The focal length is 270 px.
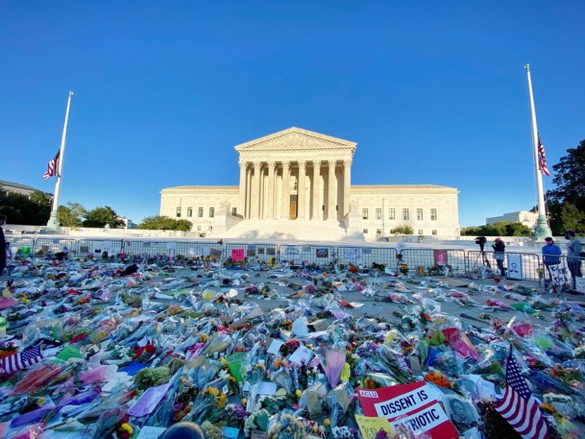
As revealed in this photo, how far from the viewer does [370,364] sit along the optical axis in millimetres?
2650

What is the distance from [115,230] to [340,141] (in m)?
26.2

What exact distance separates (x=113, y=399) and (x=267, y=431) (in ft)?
4.10

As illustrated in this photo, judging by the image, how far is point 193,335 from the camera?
3.30 metres

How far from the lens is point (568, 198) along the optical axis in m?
27.8

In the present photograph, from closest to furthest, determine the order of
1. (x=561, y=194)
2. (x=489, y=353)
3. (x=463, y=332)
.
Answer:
1. (x=489, y=353)
2. (x=463, y=332)
3. (x=561, y=194)

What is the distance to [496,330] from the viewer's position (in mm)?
3604

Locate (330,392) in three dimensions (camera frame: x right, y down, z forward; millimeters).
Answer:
(311, 1412, 2189)

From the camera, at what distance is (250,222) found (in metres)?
29.2

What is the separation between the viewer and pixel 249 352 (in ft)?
9.50

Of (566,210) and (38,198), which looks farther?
(38,198)

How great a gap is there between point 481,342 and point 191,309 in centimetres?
407

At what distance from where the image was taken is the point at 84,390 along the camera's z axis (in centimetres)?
229

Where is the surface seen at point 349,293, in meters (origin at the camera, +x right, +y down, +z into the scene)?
(1.28, 1.66, 6.02)

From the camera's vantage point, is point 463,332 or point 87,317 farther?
point 87,317

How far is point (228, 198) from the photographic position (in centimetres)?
5031

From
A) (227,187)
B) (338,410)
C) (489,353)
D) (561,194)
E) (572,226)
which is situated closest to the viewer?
(338,410)

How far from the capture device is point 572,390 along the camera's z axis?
7.54 ft

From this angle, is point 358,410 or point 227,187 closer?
point 358,410

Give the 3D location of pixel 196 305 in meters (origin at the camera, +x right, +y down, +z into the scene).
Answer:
(-1.64, 1.47, 4.58)

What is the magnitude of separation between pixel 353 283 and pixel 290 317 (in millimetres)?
3251

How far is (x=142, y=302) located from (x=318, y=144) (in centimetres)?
3042

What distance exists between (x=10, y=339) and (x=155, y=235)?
26860mm
